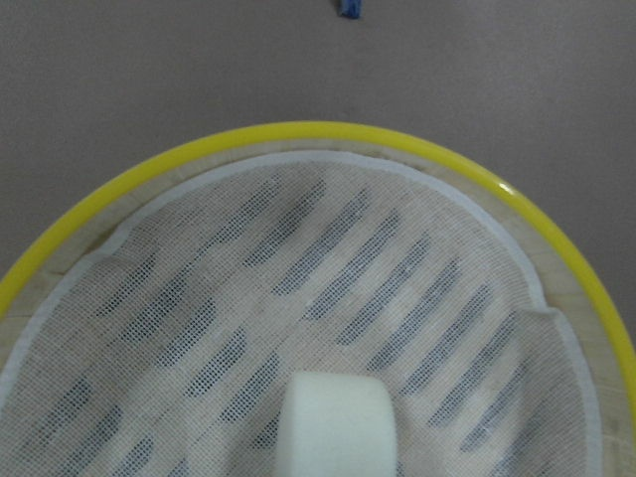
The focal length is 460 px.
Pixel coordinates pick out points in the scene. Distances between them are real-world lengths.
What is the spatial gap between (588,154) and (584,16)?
0.075 metres

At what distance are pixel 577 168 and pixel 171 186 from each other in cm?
19.2

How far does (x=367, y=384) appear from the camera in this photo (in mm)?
144

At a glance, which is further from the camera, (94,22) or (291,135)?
(94,22)

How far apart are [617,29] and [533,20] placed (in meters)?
0.047

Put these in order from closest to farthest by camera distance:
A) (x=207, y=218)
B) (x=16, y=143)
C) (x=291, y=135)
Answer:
(x=291, y=135), (x=207, y=218), (x=16, y=143)

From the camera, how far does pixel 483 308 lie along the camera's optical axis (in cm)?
18.2

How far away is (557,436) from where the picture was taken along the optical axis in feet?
0.561

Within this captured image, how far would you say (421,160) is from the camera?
15.6 cm

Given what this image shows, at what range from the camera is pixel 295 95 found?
0.707 feet

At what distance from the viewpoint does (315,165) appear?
0.548 ft

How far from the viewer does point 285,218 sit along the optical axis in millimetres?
176

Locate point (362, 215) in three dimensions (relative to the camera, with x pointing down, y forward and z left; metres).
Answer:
(-0.010, 0.179, -0.017)

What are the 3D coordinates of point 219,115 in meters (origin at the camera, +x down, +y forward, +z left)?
(-0.057, 0.210, 0.045)

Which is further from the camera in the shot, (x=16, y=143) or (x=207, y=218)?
(x=16, y=143)

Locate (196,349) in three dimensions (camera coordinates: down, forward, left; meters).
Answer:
(0.040, 0.170, 0.045)

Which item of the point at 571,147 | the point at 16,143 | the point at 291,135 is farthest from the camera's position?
the point at 571,147

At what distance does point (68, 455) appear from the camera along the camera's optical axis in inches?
6.11

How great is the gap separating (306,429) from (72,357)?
0.280ft

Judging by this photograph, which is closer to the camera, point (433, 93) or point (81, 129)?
point (81, 129)

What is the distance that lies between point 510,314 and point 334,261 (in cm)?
7.2

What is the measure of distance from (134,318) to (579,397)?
0.164 metres

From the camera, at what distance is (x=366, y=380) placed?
0.481 feet
